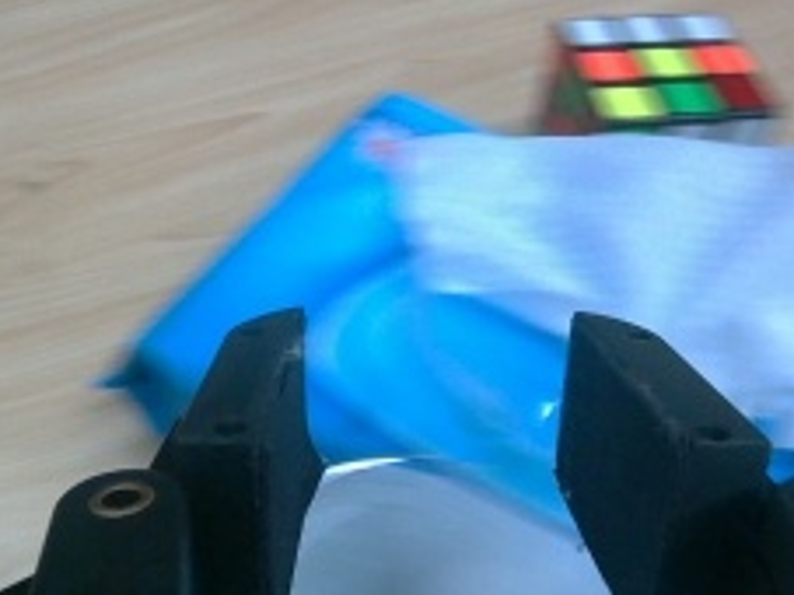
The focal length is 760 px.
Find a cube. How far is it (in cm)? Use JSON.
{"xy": [652, 75], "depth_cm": 23.9}
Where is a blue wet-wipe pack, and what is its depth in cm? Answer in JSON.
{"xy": [435, 372], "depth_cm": 22.8}
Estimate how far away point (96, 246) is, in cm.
26.6
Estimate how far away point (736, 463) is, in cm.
7.2
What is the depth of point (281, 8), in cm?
35.6
